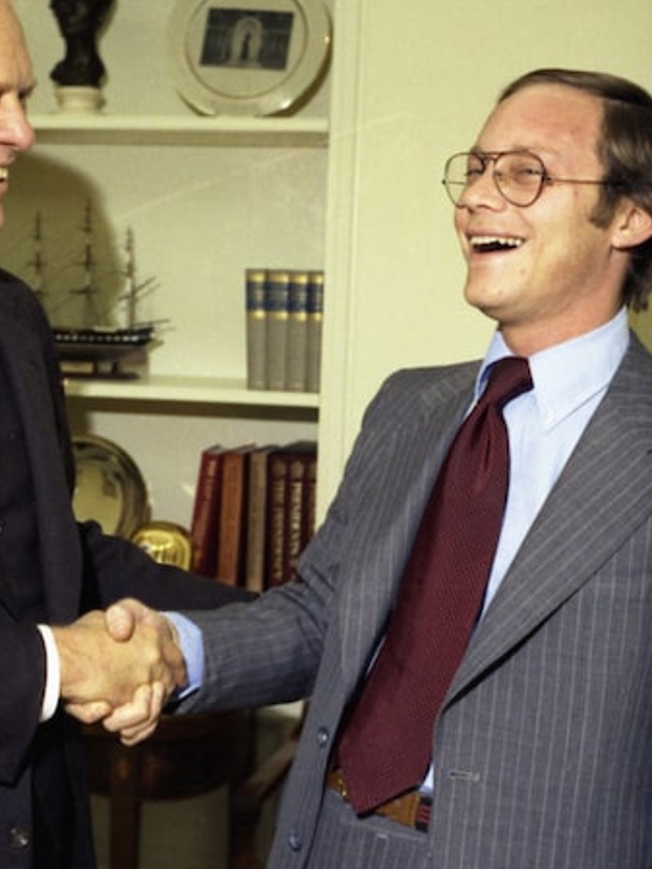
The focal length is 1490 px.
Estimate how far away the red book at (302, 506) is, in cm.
302.3
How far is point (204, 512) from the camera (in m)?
3.080
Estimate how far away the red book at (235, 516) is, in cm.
306.4
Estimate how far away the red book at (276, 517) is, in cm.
303.7
